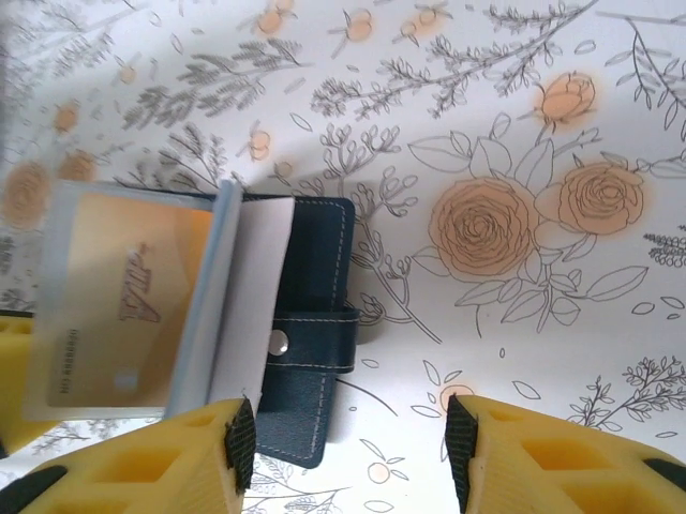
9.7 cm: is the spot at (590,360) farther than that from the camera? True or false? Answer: True
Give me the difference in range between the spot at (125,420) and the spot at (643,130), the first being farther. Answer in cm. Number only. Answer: 5.9
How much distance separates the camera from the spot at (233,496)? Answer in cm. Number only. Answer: 7.7
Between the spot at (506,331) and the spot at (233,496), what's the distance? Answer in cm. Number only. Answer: 11.1
